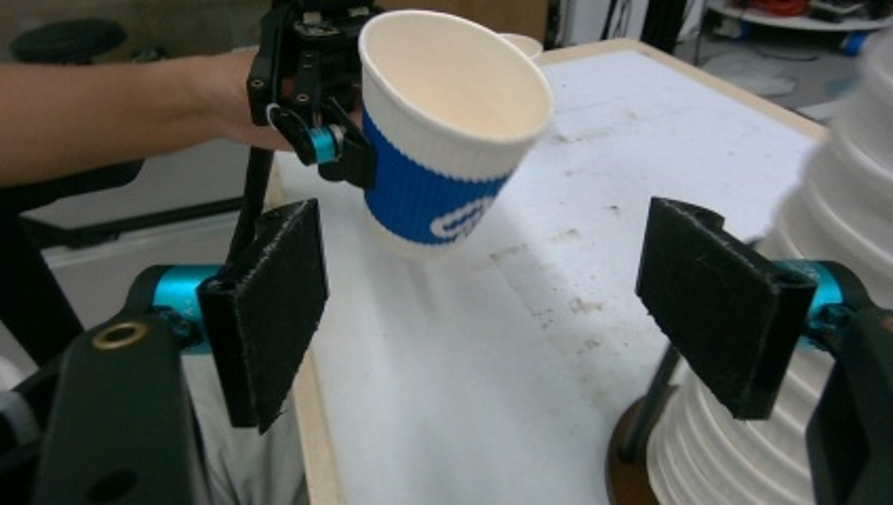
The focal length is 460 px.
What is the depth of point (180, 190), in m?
1.684
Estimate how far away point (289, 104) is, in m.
0.205
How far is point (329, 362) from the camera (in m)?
0.283
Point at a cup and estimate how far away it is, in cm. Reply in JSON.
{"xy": [458, 93], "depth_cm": 20.3}
